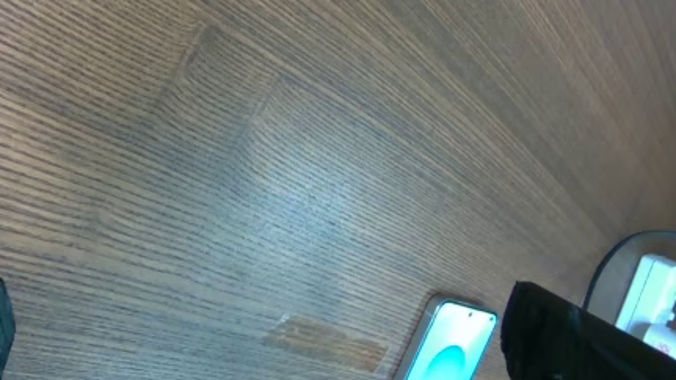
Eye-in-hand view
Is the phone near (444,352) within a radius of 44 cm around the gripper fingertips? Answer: yes
